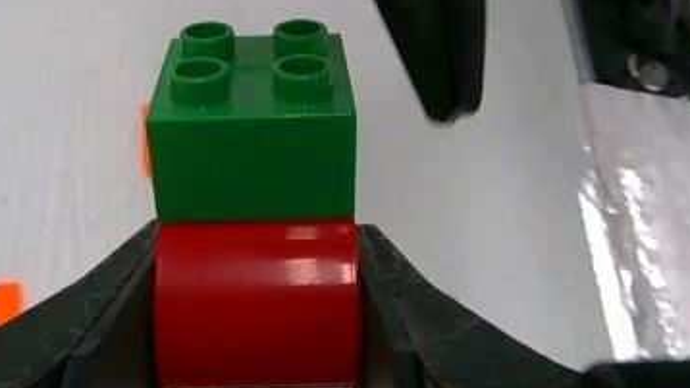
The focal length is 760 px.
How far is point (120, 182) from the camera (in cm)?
33.4
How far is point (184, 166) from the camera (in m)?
0.12
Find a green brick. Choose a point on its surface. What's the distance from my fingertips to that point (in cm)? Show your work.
Where the fingertips would meet: at (261, 239), depth: about 14.9 cm
Green brick: at (253, 126), depth: about 11.3 cm
Forward = object depth - fingertip depth = 11.3 - 14.9 = -3.6 cm
Right of the fingertips: about 0.0 cm
Down from the fingertips: about -2.1 cm
Distance = sqrt(forward^2 + right^2 + down^2) = sqrt((-3.6)^2 + 0.0^2 + (-2.1)^2) = 4.2 cm
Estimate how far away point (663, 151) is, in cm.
47.2
